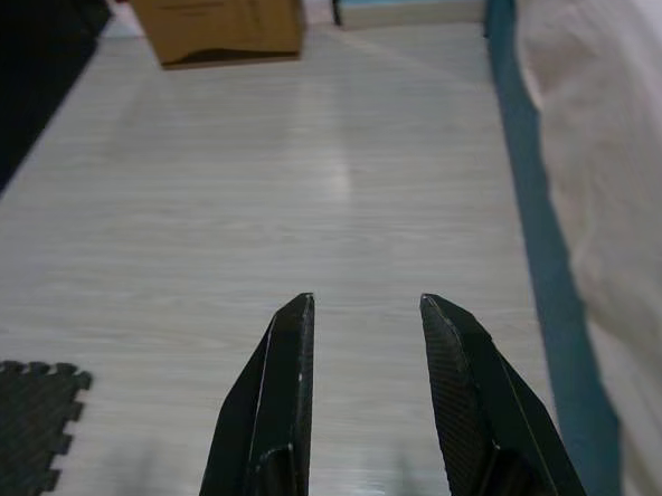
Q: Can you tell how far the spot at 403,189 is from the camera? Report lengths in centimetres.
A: around 93.2 centimetres
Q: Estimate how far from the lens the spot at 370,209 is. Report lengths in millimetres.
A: around 912 millimetres
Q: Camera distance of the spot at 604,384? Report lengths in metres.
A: around 0.489 metres
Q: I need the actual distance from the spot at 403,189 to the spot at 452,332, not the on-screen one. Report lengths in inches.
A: around 34.0 inches
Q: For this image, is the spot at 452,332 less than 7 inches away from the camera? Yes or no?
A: yes
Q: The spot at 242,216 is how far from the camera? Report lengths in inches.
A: around 36.7 inches
